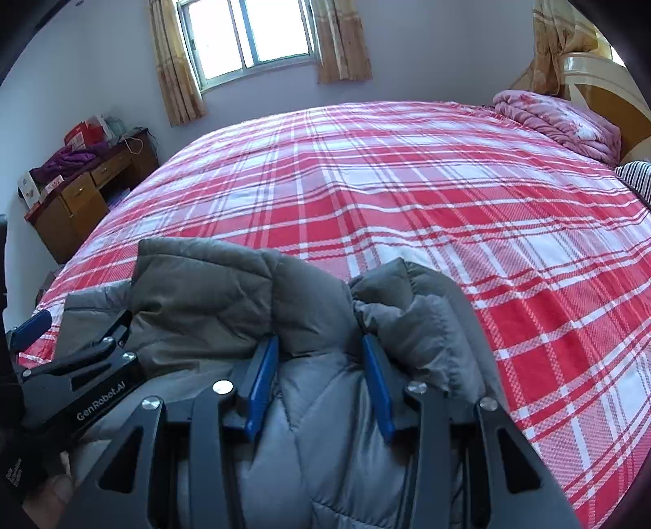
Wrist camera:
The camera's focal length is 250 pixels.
depth of point (212, 106)
A rough figure will do.
153 cm

What's the camera's distance to point (194, 234)? A rough figure will do.
27 cm

How far off is point (394, 239) from point (270, 245)? A rough figure will do.
11 cm

In this image, which is closer: point (414, 471) or point (226, 100)?
point (414, 471)

Estimate how far point (226, 100) lies from point (347, 326) in the physical scene. A rough figure will do.
214 cm

Point (270, 245) and point (347, 326): which one is nearer to the camera?
point (347, 326)

